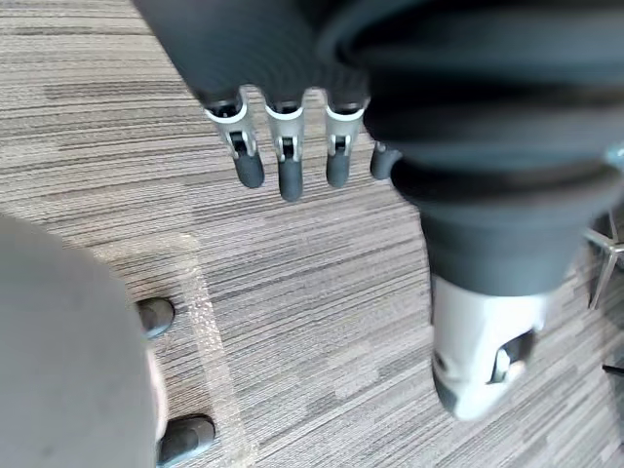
How much distance lies between point (x=37, y=386) and point (x=113, y=253), point to point (mm)?
Answer:
501
Quick one: depth of point (x=195, y=225) (mm)?
Answer:
559
When you look at this photo, can you tell me which of the two, point (x=76, y=216) or point (x=37, y=386), is positioned farther away from the camera that took it?
Answer:
point (x=76, y=216)
Range to point (x=458, y=295) (mm)?
Answer:
95
